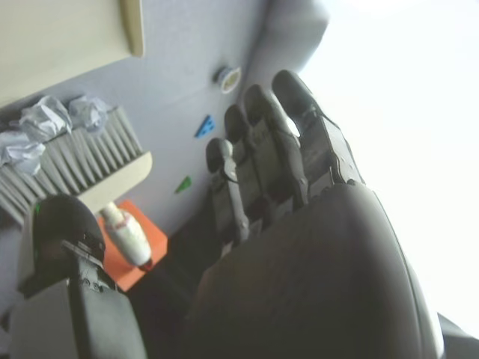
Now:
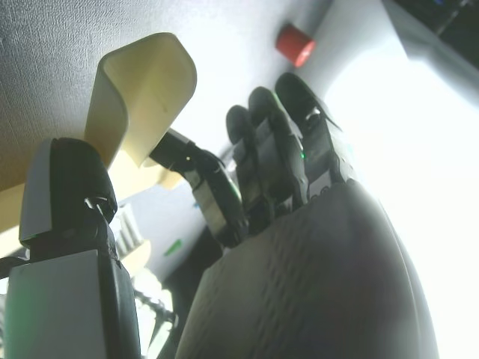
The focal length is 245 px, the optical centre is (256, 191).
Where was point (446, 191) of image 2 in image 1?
[447, 98]
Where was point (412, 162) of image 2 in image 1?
[410, 67]
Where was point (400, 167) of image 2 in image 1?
[398, 74]
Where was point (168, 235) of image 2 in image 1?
[175, 166]
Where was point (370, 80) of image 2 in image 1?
out of view
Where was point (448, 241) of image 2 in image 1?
[450, 156]
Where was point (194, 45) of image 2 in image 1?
out of view
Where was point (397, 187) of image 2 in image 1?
[397, 100]
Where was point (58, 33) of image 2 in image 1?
out of view
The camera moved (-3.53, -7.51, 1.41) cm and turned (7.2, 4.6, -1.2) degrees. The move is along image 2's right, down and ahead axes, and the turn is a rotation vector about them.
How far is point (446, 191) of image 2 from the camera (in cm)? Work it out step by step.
Same point in image 1: (447, 98)
Lens distortion: small
With the camera's turn undone = (447, 98) rotated by (-7.2, -4.6, 1.2) degrees = (413, 139)
Disparity in y = 139 − 191 = -52 px
Pixels from centre = 139 − 191 = -52 px
Depth = (focal length × move down − pixels from centre × move ahead) ÷ disparity = (245 × (-7.51) − (-52) × 1.41) ÷ (-52) = (-1839.95 − (-73.32)) ÷ (-52) = -1766.63 ÷ (-52) = 34.0 cm
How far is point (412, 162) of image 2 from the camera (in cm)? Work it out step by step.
Same point in image 1: (410, 67)
Lens distortion: small
With the camera's turn undone = (410, 67) rotated by (-7.2, -4.6, 1.2) degrees = (379, 111)
Disparity in y = 111 − 162 = -51 px
Pixels from centre = 111 − 191 = -80 px
Depth = (focal length × move down − pixels from centre × move ahead) ÷ disparity = (245 × (-7.51) − (-80) × 1.41) ÷ (-51) = (-1839.95 − (-112.8)) ÷ (-51) = -1727.15 ÷ (-51) = 33.9 cm
